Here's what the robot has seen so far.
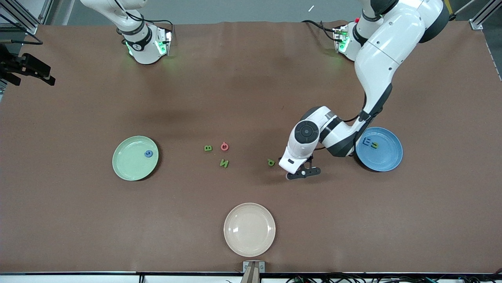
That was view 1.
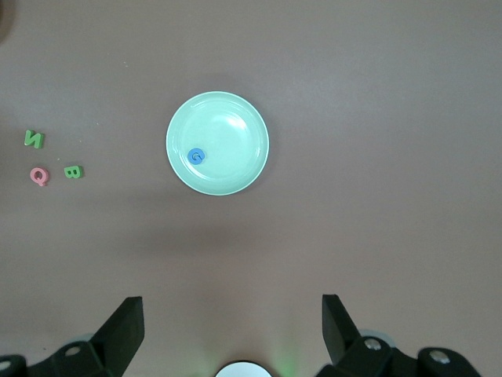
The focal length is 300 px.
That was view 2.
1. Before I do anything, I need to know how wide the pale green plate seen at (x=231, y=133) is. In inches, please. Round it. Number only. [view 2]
8
